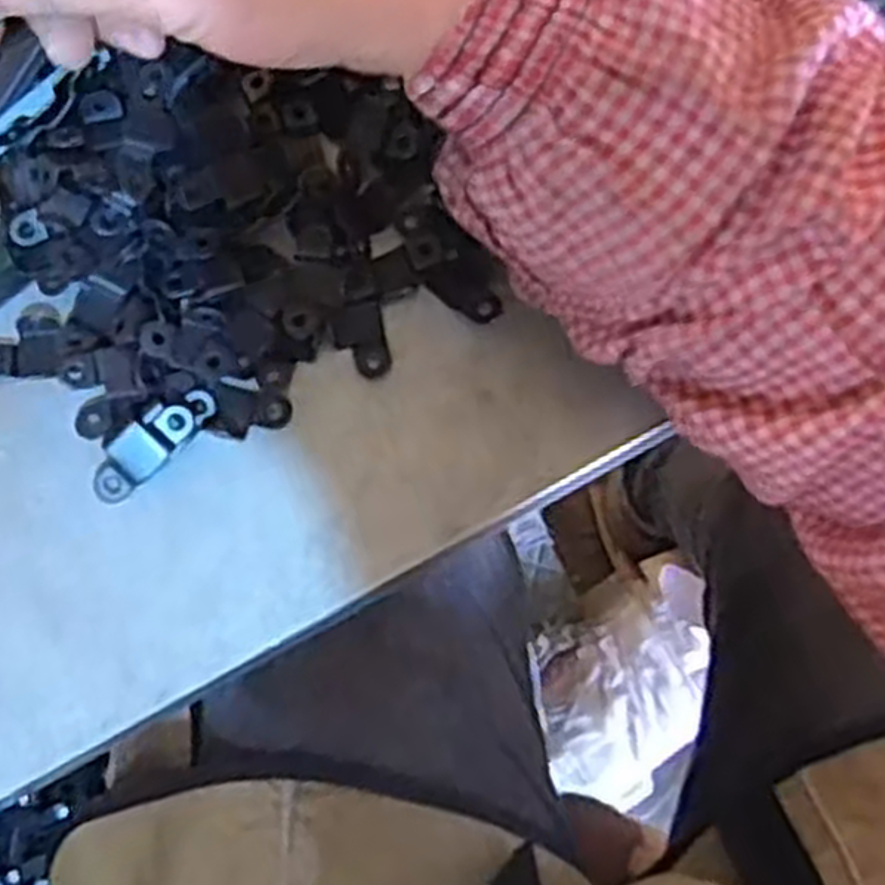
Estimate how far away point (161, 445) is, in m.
0.318
